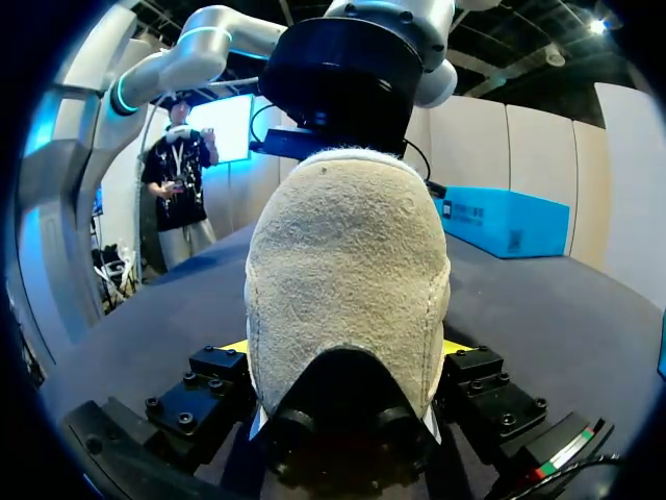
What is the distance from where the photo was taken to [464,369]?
0.065 metres

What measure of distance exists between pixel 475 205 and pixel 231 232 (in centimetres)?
196.1

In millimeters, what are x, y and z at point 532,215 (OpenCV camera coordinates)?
(406, -90, 347)

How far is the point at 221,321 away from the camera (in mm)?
185

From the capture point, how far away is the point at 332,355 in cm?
5.5

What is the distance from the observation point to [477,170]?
1606 mm

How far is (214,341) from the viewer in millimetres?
155

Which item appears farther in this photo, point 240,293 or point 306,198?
point 240,293

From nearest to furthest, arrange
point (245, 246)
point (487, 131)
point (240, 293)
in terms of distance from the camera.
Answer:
point (240, 293) < point (245, 246) < point (487, 131)

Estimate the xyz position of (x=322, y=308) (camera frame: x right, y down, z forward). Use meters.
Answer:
(-0.007, 0.015, 0.060)

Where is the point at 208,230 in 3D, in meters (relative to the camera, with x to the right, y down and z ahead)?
(-0.960, -0.178, 1.294)

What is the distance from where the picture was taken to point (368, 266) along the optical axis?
0.061m

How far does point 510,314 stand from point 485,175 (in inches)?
76.21

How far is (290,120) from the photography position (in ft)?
5.404

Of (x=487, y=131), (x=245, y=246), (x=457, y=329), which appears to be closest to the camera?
(x=457, y=329)

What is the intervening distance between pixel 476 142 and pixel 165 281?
2.197 meters

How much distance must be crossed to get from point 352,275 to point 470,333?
16.8 centimetres

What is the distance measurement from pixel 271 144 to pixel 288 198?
98 mm

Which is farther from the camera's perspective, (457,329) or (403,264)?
(457,329)

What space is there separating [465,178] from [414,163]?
0.495 m

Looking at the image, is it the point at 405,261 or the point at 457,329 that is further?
the point at 457,329

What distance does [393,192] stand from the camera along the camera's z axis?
0.061 meters

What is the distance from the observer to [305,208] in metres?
0.063
